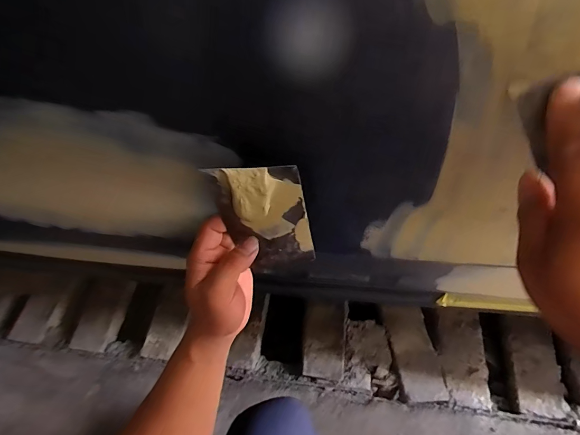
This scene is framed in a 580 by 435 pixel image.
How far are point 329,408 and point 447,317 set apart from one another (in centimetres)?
39.6

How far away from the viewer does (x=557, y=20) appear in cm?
17.8

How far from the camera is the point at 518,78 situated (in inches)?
8.02

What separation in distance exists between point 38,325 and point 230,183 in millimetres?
1025

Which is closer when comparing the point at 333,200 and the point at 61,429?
the point at 333,200

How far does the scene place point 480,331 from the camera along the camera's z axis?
3.055 ft

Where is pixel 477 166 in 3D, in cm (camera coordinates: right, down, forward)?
(14.4, -3.9, 26.8)

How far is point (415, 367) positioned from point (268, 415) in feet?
1.60

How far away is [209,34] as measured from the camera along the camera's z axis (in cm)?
35.8

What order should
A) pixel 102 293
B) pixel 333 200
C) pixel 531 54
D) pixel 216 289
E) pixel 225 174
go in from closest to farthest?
pixel 531 54, pixel 225 174, pixel 216 289, pixel 333 200, pixel 102 293

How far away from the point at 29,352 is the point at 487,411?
116.6 cm

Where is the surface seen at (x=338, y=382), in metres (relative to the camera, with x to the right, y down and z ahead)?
(0.119, 0.402, 0.851)

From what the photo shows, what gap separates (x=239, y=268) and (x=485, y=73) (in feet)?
0.75

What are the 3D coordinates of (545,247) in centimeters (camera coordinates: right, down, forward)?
(14.0, 1.7, 19.2)

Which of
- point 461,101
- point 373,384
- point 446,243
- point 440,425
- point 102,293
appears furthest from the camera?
point 102,293

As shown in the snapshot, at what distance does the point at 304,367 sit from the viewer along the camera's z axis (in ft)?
2.84

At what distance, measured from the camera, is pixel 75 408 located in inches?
33.18

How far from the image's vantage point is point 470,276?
1.297 ft

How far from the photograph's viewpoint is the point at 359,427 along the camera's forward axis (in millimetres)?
776

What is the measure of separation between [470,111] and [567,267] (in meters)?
0.11

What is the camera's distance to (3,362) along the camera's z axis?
0.90 metres

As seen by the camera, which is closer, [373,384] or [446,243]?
[446,243]

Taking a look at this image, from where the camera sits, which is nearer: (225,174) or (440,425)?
(225,174)
